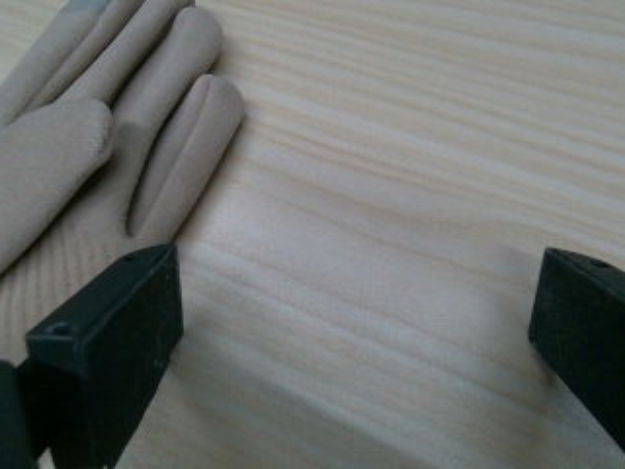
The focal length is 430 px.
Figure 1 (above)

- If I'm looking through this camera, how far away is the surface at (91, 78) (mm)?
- 125 millimetres
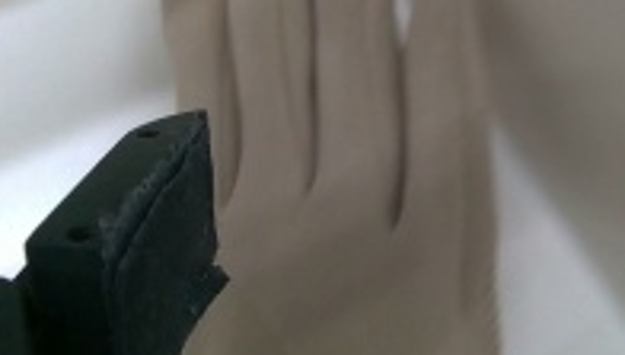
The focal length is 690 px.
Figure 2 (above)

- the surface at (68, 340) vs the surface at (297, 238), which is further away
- the surface at (297, 238)
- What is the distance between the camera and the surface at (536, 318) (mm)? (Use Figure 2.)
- 216 millimetres
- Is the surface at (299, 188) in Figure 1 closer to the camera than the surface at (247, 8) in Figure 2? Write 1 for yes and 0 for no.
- 1
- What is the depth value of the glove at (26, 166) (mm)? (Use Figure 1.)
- 107 millimetres
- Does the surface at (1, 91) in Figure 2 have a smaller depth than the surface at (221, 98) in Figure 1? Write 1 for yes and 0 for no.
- 0
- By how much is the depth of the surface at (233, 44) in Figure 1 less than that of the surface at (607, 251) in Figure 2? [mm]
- 69 millimetres
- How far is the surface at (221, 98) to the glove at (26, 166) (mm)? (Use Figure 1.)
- 56 millimetres
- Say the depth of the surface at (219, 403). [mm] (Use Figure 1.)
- 96 millimetres
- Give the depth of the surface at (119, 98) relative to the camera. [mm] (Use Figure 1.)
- 128 millimetres
